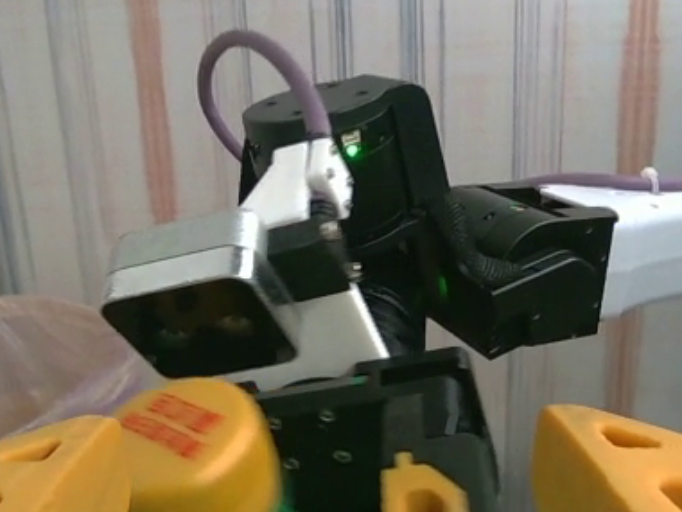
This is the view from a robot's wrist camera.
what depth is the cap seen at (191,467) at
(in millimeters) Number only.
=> 108
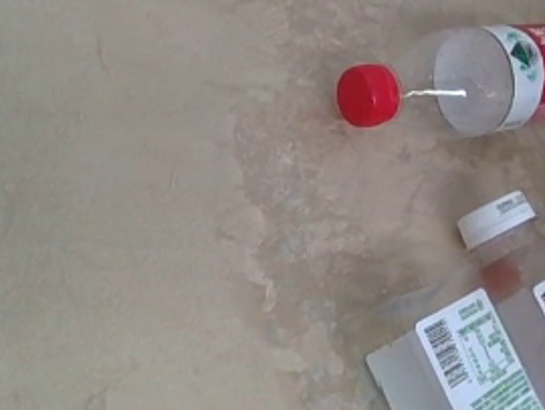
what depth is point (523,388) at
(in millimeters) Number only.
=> 355
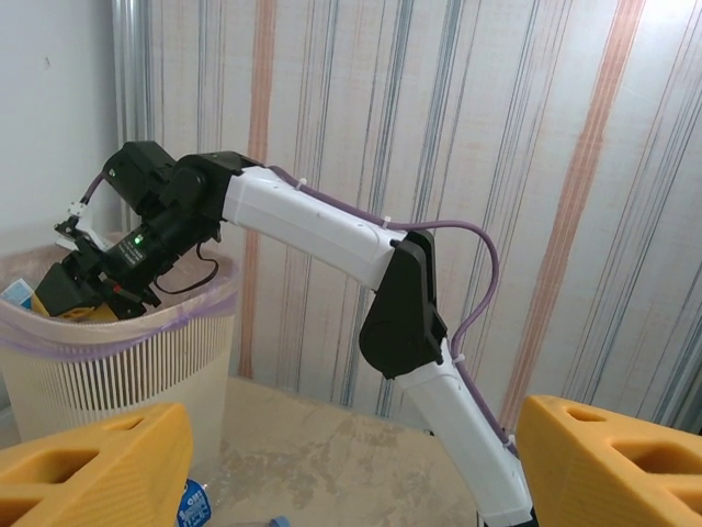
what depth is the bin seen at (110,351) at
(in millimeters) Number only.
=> 414
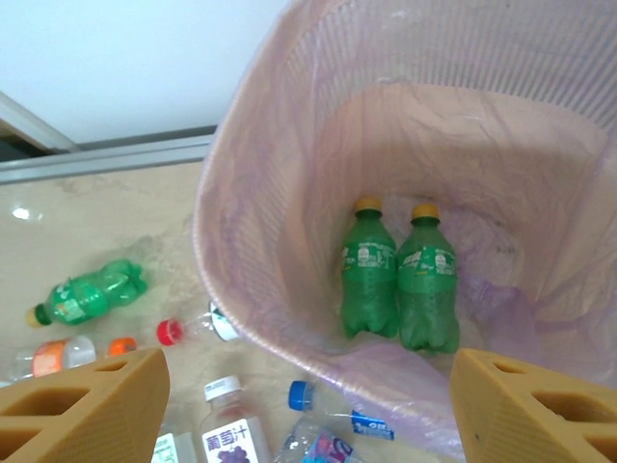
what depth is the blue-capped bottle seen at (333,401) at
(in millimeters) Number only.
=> 392
